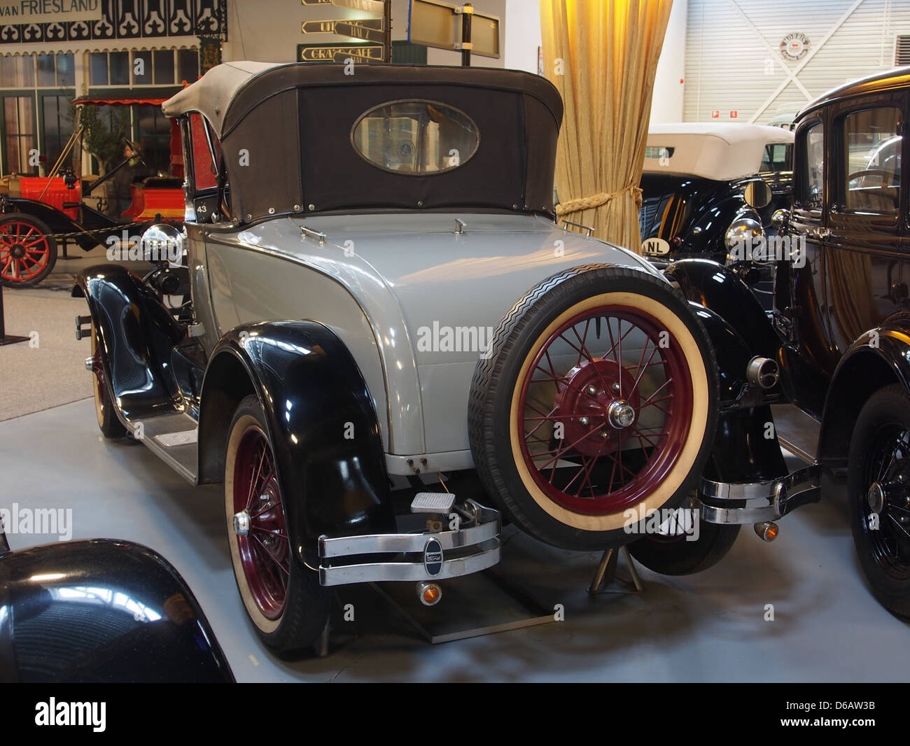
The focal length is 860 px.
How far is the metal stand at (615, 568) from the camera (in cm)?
318.2
